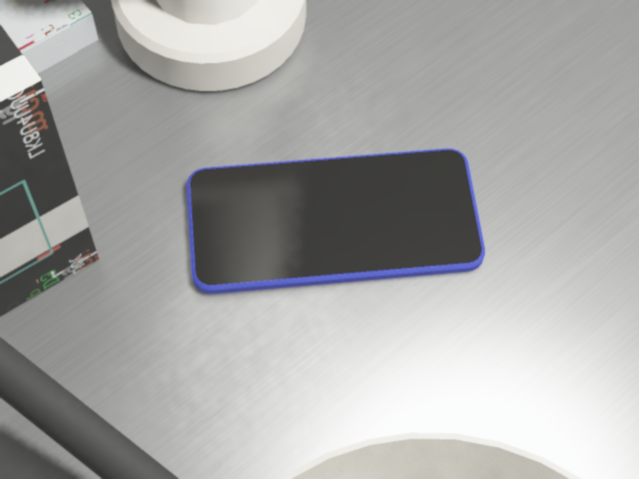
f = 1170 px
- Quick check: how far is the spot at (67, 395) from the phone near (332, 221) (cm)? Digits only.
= 18.3
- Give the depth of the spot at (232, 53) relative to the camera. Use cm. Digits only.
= 66.9
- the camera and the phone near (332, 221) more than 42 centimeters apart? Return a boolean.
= true
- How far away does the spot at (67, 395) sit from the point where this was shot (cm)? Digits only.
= 54.1
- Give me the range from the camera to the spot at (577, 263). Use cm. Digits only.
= 64.6
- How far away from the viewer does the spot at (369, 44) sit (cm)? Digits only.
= 71.6
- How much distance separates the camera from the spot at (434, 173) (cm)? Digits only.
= 66.3
